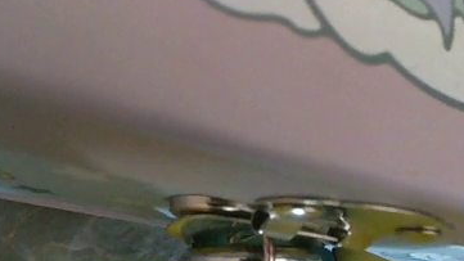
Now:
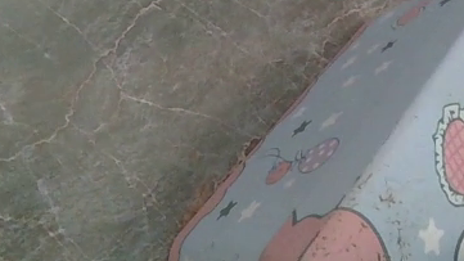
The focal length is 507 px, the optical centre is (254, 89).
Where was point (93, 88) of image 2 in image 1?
out of view
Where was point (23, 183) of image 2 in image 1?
out of view
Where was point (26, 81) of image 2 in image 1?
out of view
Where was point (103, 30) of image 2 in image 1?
out of view
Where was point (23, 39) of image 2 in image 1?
out of view
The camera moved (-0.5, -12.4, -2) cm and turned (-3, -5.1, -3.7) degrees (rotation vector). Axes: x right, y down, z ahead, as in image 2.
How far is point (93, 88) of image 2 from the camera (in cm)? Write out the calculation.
Match in image 1: out of view, so can't triangulate
Depth ~ 14.3 cm
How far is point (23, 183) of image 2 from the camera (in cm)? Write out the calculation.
Match in image 1: out of view, so can't triangulate
Depth ~ 13.0 cm
